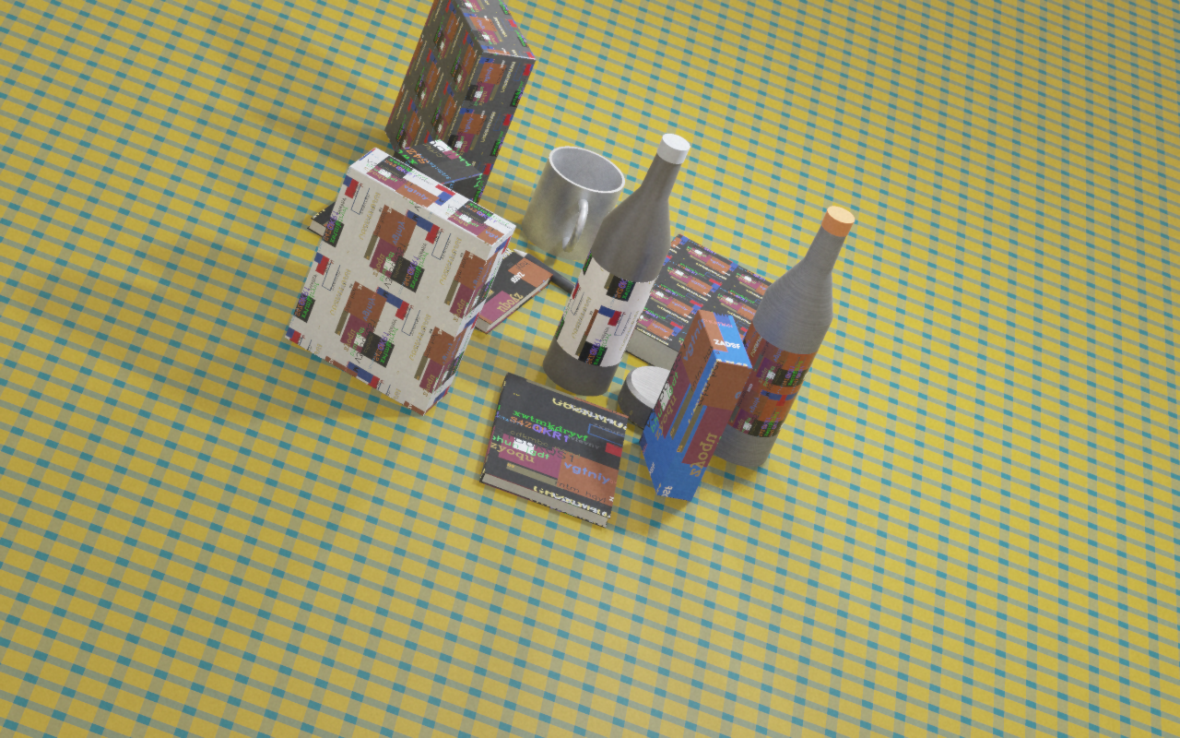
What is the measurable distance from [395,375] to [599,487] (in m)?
0.237

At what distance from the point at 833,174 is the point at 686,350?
798 millimetres

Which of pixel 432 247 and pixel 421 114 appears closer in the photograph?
pixel 432 247

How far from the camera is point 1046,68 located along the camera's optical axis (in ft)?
16.297

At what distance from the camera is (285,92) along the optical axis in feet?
13.653

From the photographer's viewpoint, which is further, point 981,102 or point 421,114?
point 981,102

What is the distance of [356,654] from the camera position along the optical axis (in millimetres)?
3347

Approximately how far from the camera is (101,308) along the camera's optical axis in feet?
12.026

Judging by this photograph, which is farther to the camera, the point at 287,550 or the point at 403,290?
the point at 403,290

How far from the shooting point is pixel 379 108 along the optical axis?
421.0cm

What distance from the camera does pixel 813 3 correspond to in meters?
4.872

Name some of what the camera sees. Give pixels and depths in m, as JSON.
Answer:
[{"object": "box", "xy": [695, 405], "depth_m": 3.691}, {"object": "bottle", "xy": [616, 280], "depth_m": 3.778}]

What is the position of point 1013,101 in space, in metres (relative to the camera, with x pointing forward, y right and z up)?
(4.841, 0.563, 0.355)

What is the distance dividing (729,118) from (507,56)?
1.969ft

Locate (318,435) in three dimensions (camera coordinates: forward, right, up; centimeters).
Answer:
(361.7, -27.0, -6.6)

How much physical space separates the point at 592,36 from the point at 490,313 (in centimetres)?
75.7

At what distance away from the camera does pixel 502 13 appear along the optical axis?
4.043 meters

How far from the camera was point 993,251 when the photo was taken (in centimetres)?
446.5
